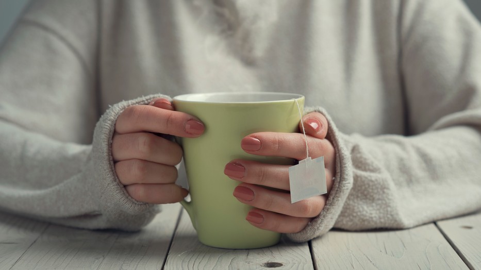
The length of the green ceramic mug is about 108 millimetres.
The true width of the green ceramic mug is 76 millimetres.
Measured end to end, the mug rim is approximately 97 millimetres.
